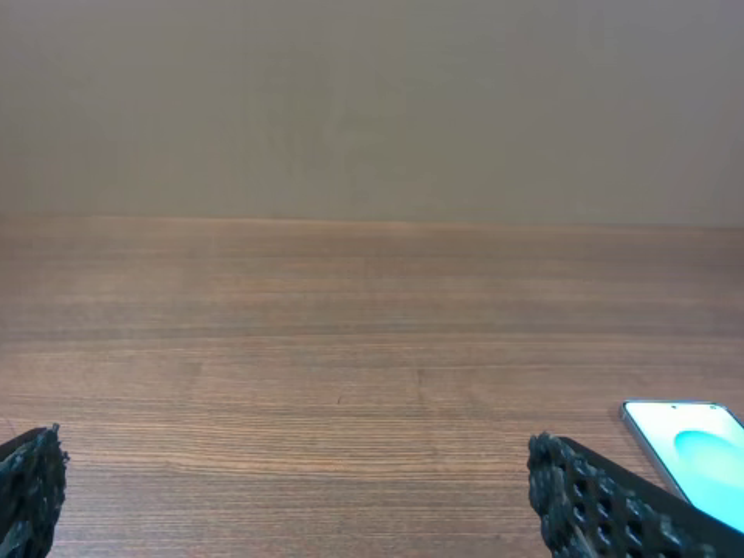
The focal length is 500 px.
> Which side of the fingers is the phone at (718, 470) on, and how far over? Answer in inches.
9.7 in to the right.
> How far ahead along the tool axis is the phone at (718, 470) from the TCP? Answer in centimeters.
14.6 cm.
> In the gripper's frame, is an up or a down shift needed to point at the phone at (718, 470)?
Down.
